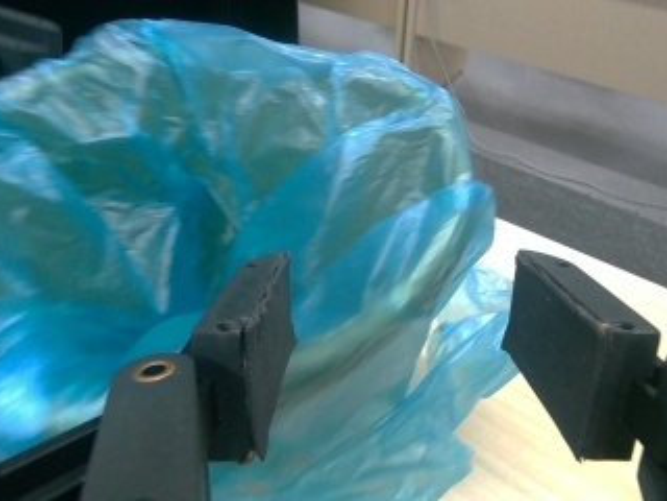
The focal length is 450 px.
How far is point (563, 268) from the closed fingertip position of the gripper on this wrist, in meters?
0.038

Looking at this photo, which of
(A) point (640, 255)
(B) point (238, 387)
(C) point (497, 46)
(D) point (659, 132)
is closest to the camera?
(B) point (238, 387)

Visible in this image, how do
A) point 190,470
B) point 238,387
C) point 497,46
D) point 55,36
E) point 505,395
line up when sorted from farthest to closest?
point 497,46
point 505,395
point 55,36
point 238,387
point 190,470

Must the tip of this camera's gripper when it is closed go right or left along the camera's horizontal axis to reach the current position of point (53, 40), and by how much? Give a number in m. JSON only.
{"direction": "left", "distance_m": 0.173}

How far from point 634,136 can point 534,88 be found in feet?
1.561

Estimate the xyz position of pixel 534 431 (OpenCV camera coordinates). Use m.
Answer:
(0.136, 0.122, 0.296)

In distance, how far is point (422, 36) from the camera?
1615mm

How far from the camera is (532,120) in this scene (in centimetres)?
179.1

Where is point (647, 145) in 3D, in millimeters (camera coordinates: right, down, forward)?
(1206, -405, 1661)

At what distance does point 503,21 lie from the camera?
4.618ft

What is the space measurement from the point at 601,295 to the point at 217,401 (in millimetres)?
68

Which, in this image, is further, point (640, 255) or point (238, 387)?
point (640, 255)

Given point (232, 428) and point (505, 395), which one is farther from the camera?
point (505, 395)

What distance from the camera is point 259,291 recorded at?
85 millimetres

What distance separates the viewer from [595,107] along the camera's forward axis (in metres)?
1.856

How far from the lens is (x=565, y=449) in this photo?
287mm

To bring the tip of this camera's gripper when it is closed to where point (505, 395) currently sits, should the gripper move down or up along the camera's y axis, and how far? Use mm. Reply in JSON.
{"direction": "down", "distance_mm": 96}

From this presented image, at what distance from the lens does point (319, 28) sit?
2.261m

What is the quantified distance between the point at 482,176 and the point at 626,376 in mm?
1565

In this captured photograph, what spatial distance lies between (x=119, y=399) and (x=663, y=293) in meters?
0.443

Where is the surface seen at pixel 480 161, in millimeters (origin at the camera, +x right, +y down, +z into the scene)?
(528, -317, 1594)

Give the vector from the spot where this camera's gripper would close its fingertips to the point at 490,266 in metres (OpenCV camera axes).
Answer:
(0.126, 0.007, 0.288)

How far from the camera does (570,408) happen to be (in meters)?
0.079

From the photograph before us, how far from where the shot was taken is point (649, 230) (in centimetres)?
134.1

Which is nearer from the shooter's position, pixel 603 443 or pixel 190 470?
pixel 190 470

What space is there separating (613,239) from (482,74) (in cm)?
108.8
